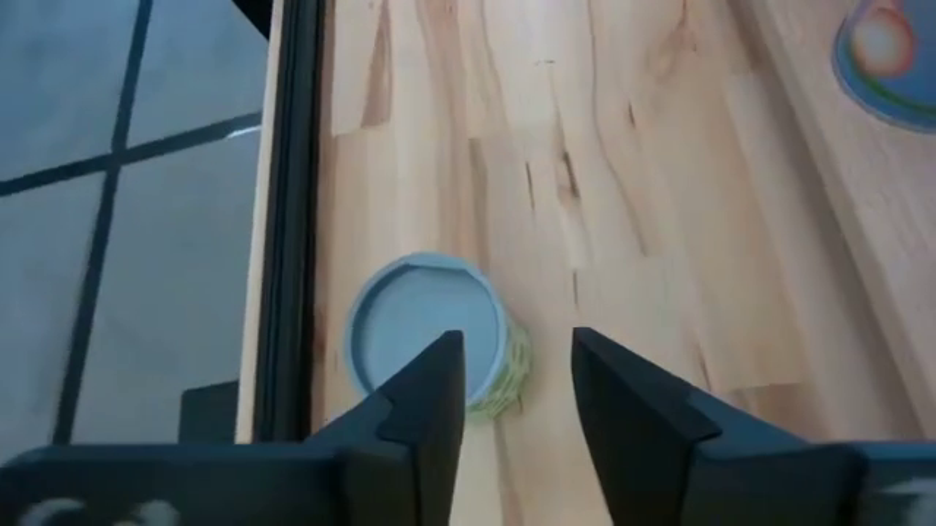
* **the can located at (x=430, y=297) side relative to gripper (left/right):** left
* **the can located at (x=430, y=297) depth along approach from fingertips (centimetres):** 7.1
